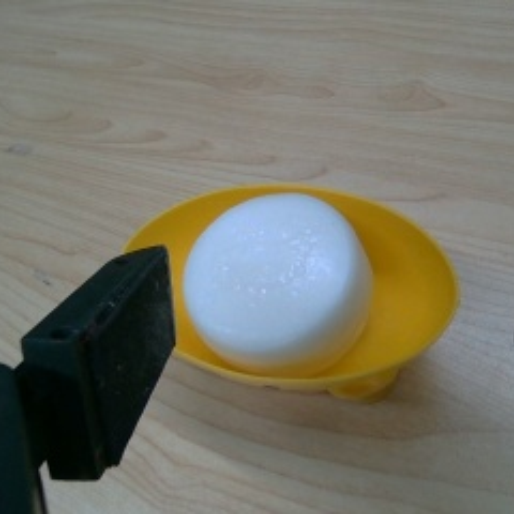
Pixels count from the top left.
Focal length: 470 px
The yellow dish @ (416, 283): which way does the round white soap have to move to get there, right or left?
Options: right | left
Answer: right
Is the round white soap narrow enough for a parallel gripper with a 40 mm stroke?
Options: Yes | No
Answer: No
